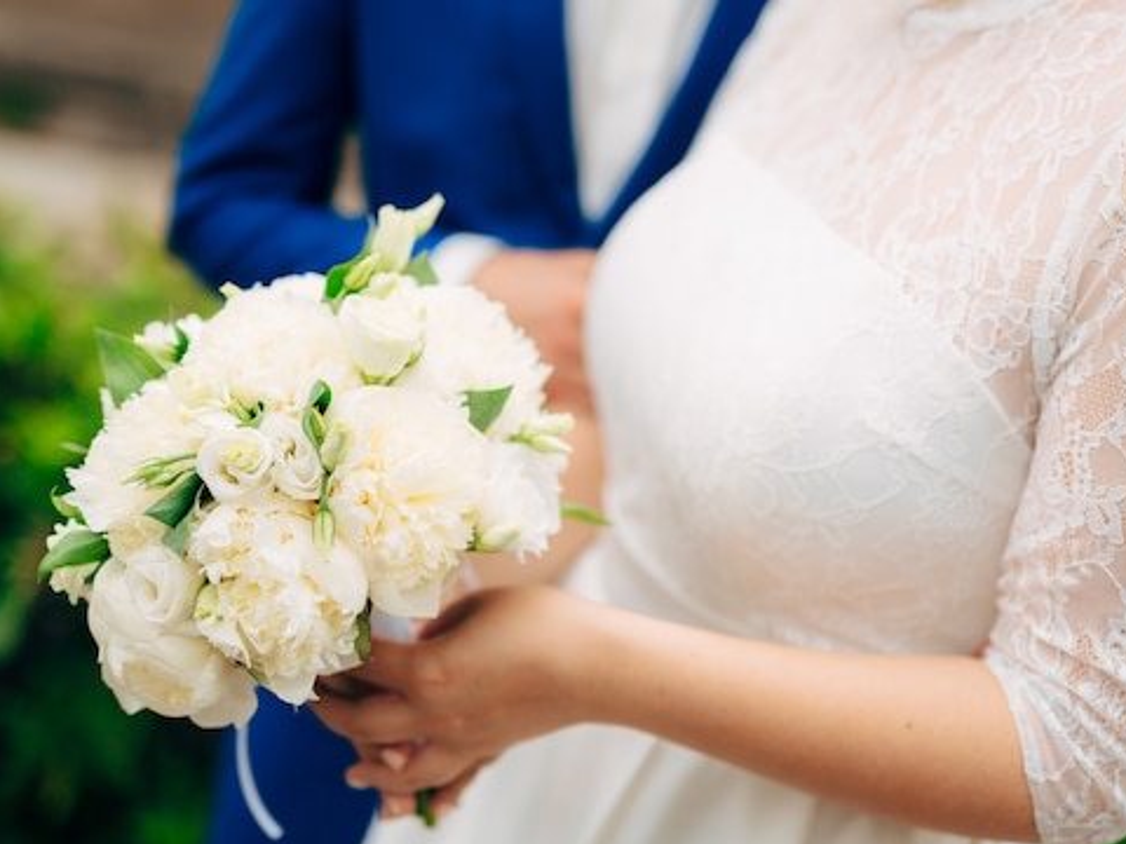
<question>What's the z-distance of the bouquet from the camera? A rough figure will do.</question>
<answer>979 millimetres</answer>
